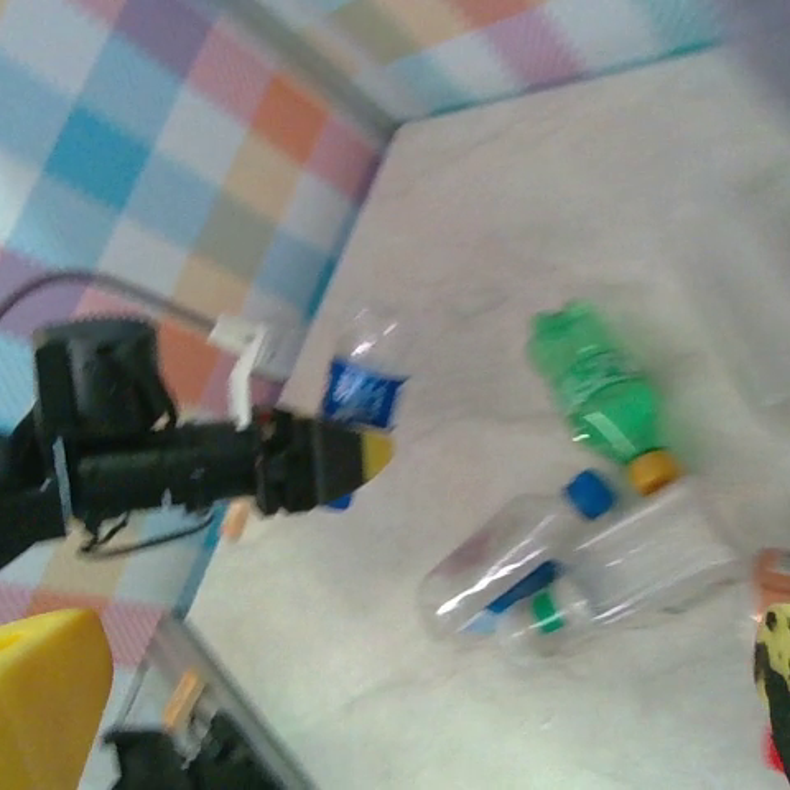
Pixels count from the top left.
<question>Left/right offset of the blue cap at (590, 494) with respect to the end effector, in cm? A rough figure will do.</question>
<answer>Right 11 cm.</answer>
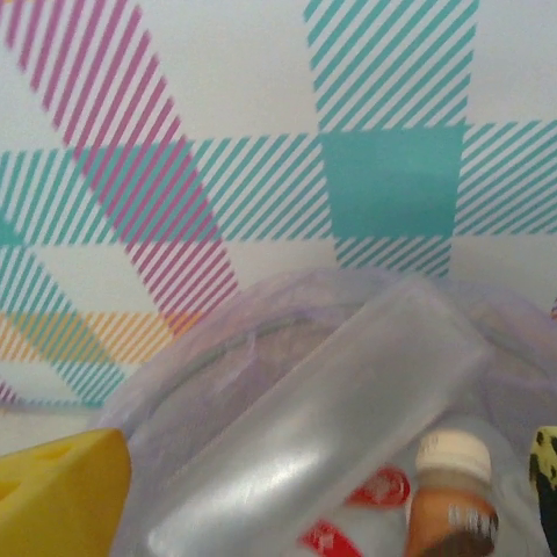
<question>Left/right offset of the orange-brown bottle with respect to the end effector, in cm? A rough figure will do.</question>
<answer>Right 5 cm.</answer>
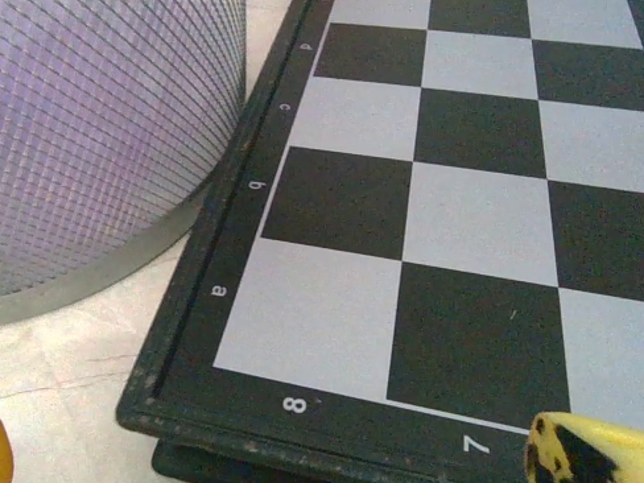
<question>Left/right offset of the chequered board at (469, 252) with respect to the end effector, in cm? A rough figure will do.</question>
<answer>Right 5 cm.</answer>
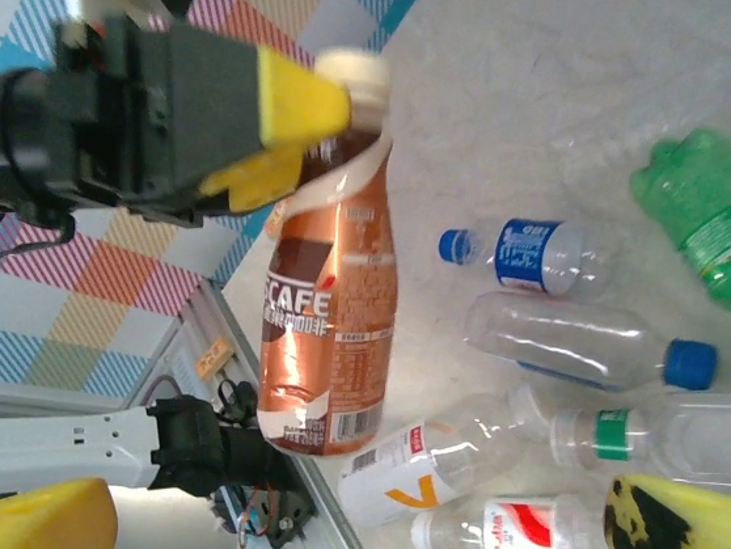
<question>Left/right offset of the brown bottle at (332, 281) with respect to the end effector, in cm? A rough figure will do.</question>
<answer>Left 1 cm.</answer>
